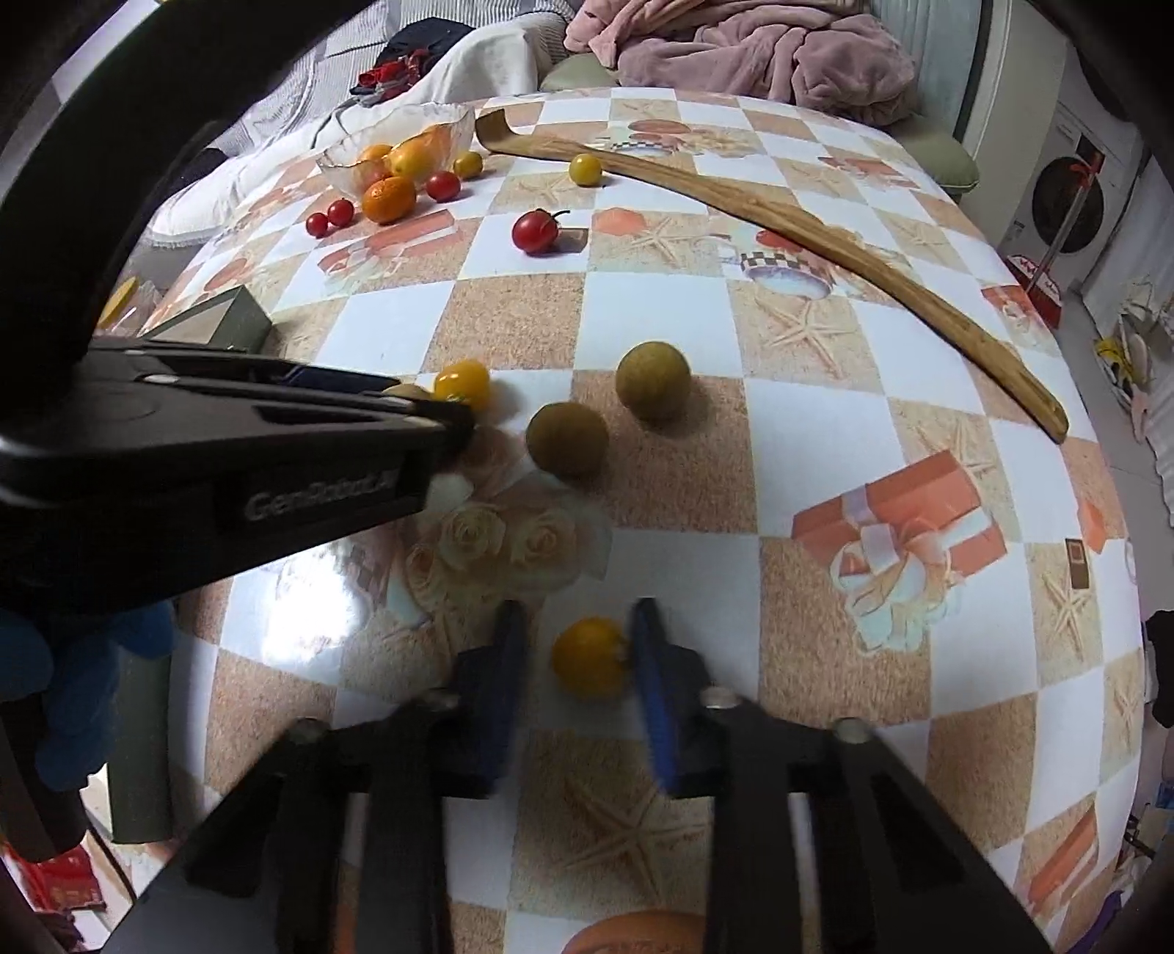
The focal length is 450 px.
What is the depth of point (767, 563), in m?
0.131
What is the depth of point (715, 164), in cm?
24.6
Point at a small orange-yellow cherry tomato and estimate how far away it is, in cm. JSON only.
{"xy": [591, 655], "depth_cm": 11.0}
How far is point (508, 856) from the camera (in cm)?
10.1
